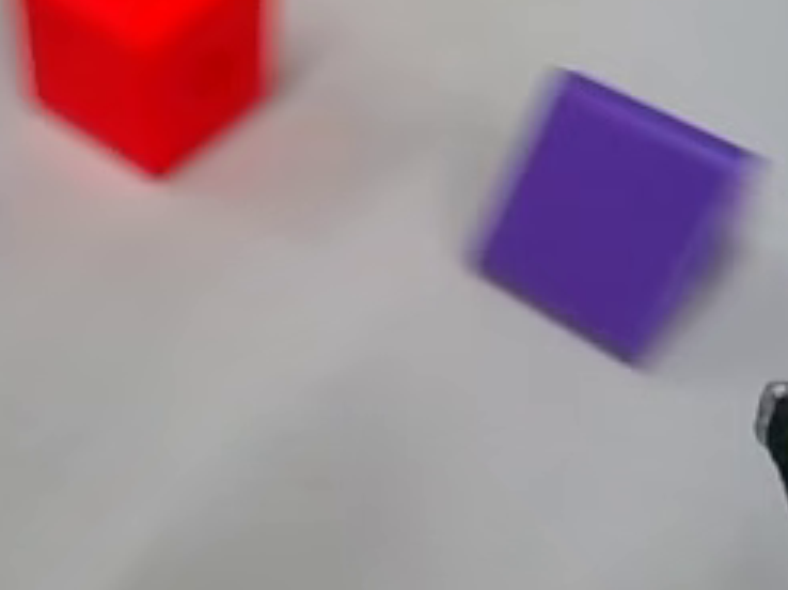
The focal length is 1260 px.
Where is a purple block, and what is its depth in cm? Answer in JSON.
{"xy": [616, 216], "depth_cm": 17.2}
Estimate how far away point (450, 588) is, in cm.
15.3
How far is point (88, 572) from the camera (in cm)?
15.4
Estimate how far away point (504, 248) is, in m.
0.183
